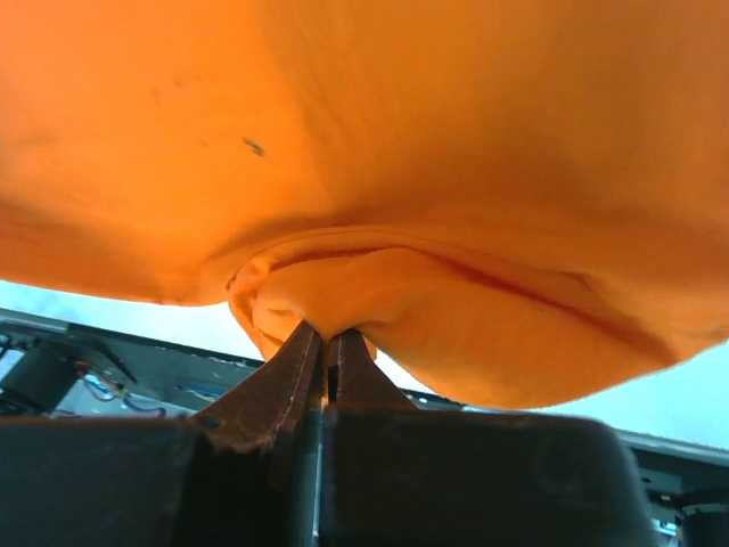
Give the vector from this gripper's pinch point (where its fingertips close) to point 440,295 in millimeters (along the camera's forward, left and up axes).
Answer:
(9, -37, 10)

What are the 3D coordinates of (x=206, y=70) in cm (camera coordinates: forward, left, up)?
(17.7, 5.8, 7.5)

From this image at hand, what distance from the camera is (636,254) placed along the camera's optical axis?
0.529 ft

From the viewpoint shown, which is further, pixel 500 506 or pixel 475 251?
pixel 475 251

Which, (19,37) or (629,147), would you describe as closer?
(629,147)

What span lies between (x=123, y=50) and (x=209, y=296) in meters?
0.143

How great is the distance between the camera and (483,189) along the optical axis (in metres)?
0.176

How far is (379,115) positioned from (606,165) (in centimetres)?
7.4

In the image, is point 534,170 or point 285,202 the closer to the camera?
point 534,170

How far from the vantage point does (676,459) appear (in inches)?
10.47

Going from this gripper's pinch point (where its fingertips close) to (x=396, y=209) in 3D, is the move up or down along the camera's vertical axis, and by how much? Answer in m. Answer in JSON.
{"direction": "up", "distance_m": 0.043}

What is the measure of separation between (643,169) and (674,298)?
4.4 cm

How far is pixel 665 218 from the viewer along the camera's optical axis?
15.5 cm

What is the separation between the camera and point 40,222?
0.987ft

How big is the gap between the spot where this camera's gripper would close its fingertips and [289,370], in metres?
0.050

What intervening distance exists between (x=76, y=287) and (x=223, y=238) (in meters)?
0.131

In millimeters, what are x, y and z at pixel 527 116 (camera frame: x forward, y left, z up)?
(151, -50, 48)

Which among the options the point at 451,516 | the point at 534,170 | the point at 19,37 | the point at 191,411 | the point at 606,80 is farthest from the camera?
the point at 191,411

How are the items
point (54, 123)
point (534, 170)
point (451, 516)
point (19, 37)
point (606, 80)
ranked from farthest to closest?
point (54, 123), point (19, 37), point (534, 170), point (606, 80), point (451, 516)

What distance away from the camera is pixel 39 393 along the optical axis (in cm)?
48.8

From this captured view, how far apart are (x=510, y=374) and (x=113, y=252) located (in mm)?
246

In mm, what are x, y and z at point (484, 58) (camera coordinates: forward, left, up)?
(141, -34, 62)

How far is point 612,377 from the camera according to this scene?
0.174 metres

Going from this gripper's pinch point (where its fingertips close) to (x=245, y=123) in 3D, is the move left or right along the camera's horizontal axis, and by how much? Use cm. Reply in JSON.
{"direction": "left", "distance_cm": 3.4}

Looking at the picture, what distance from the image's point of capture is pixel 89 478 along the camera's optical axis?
31 millimetres

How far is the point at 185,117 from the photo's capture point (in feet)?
0.648

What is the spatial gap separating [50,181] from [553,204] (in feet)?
0.860
